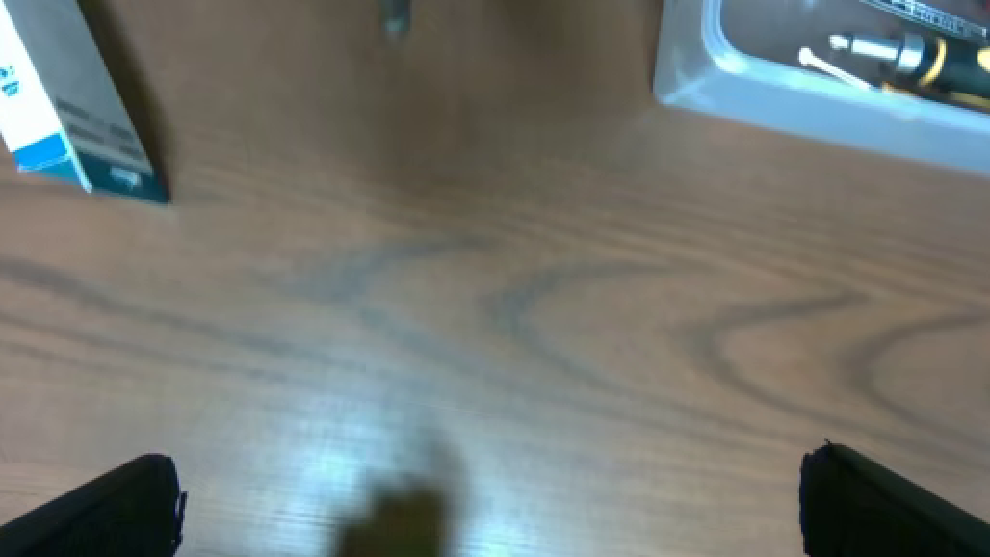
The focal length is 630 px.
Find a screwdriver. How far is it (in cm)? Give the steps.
Location: (979, 74)
Edge pixels: (933, 89), (943, 38)
Span in pixels = √((943 − 933)² + (89 − 38)²) = 52 px
True span ≈ 2.8 cm
Depth = focal length × true span ÷ span in pixels = 630 × 2.8 ÷ 52 = 33.9 cm
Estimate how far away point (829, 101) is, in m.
0.274
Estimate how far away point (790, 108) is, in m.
0.305
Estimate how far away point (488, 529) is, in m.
0.327
